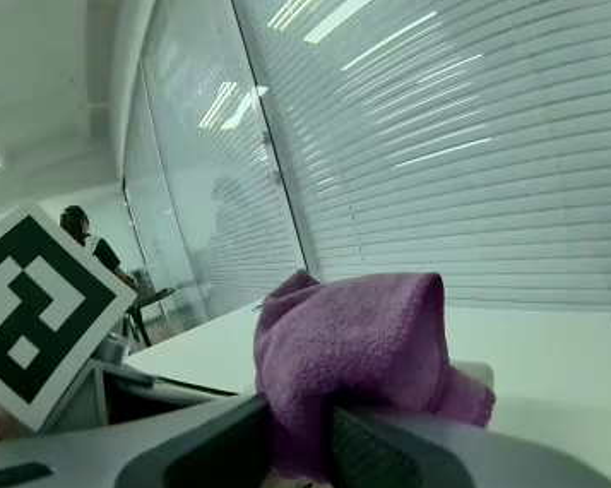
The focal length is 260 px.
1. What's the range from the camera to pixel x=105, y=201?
354.4cm
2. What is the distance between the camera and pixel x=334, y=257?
62.7cm
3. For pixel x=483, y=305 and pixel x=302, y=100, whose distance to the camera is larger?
Pixel x=302, y=100
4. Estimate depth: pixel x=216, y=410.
7.7cm
